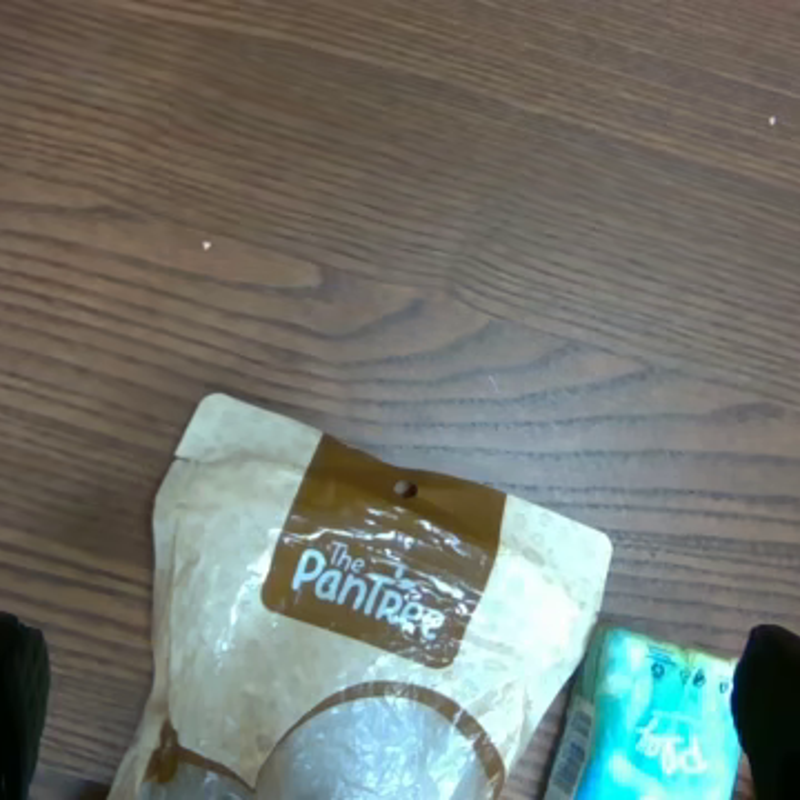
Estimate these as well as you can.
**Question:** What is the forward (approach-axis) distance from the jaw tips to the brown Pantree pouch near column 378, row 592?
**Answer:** Approx. 10.9 centimeters.

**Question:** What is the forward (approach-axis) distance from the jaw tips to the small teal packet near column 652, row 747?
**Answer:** Approx. 8.7 centimeters.

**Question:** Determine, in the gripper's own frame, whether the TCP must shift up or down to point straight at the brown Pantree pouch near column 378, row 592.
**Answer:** Down.

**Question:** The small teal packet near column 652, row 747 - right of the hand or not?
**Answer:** Yes.

